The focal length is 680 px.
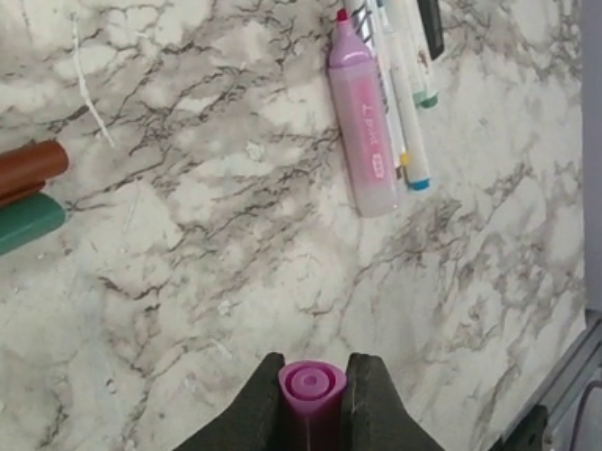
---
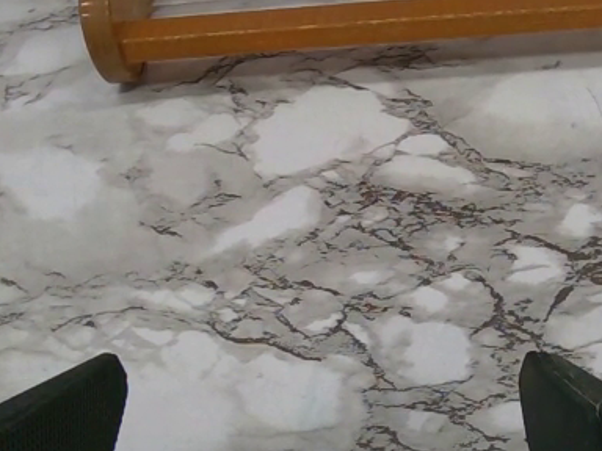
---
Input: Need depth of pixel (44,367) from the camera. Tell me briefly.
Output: Roughly 217 millimetres from the viewpoint.
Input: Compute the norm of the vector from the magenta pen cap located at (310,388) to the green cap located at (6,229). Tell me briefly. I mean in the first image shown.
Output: Around 123 millimetres, point to point.
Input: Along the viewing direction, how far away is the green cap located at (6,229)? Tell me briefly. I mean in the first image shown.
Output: The green cap located at (6,229) sits about 202 millimetres away.
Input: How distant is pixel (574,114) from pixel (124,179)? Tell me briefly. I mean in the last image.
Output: Around 166 millimetres.
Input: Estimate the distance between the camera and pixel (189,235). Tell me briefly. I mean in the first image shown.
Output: Close to 269 millimetres.
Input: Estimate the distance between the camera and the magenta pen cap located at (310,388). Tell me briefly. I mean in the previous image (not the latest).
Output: 118 millimetres or so.
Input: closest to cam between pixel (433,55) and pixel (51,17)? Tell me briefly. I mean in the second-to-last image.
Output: Looks like pixel (51,17).
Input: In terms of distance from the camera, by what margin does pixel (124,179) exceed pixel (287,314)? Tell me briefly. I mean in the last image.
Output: 41 millimetres behind.
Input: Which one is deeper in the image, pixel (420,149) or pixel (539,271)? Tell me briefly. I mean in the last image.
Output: It would be pixel (420,149).
